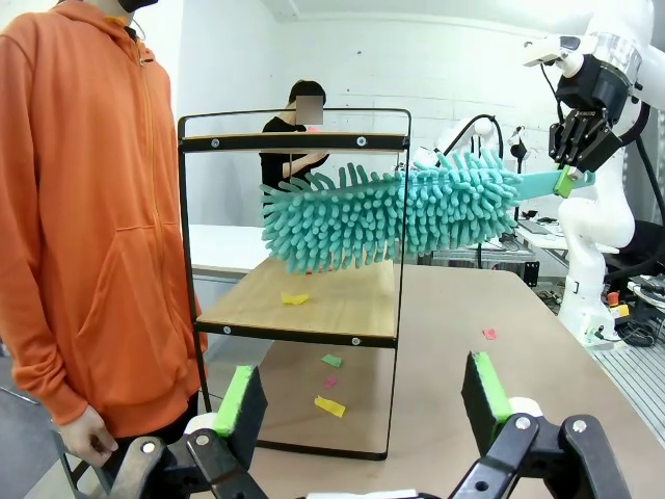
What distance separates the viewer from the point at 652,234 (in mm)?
2004

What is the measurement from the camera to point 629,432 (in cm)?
35.8

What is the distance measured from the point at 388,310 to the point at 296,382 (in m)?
0.219

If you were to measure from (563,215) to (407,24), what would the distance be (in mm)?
3087

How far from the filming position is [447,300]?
2.786 ft

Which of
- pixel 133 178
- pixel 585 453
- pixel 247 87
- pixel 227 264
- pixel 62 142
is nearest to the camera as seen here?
pixel 585 453

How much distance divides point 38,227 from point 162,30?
5.437 ft

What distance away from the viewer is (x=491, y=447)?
3.15 inches

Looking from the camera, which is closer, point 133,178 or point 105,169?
point 105,169

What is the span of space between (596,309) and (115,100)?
115.6cm

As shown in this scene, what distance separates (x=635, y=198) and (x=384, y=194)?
170.84 inches

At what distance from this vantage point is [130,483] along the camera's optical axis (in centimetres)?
7.4

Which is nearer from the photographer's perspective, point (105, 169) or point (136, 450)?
point (136, 450)

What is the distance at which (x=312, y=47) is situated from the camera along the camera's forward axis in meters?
3.286

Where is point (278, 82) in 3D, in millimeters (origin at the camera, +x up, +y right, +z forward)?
(1675, -525, 3382)

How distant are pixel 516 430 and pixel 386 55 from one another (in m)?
3.776

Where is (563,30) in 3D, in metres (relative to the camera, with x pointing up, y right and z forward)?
(2.252, 2.317, 2.788)

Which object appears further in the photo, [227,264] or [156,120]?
[227,264]

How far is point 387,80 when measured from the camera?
3337mm

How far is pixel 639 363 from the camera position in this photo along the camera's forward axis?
0.738 m

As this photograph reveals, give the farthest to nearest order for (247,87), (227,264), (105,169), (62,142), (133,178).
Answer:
(247,87)
(227,264)
(133,178)
(105,169)
(62,142)

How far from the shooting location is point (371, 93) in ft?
11.095

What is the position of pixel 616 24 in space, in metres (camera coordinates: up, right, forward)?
(0.302, 0.372, 0.320)
